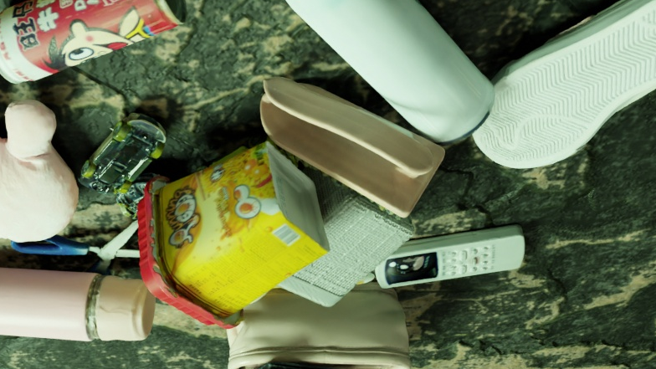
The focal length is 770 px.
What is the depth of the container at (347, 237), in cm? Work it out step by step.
Opposite edges: (306, 174), (409, 220)
Real span across the view: about 9.9 cm
Span in pixels = sqrt((409 - 306)^2 + (220 - 174)^2) = 113 px
Depth = focal length * real span / span in pixels = 770 * 9.9 / 113 = 67.5 cm
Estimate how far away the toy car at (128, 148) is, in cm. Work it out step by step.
Opposite edges: (154, 119), (90, 189)
Real span across the view: about 7.8 cm
Span in pixels = sqrt((154 - 90)^2 + (189 - 119)^2) = 95 px
Depth = focal length * real span / span in pixels = 770 * 7.8 / 95 = 63.2 cm
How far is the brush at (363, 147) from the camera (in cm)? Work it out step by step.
Opposite edges: (263, 94), (427, 186)
Real span across the view: about 14.4 cm
Span in pixels = sqrt((427 - 263)^2 + (186 - 94)^2) = 188 px
Depth = focal length * real span / span in pixels = 770 * 14.4 / 188 = 59.0 cm
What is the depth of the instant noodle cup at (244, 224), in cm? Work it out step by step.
Opposite edges: (140, 274), (319, 207)
Real span across the view: about 15.3 cm
Span in pixels = sqrt((319 - 140)^2 + (274 - 207)^2) = 191 px
Depth = focal length * real span / span in pixels = 770 * 15.3 / 191 = 61.7 cm
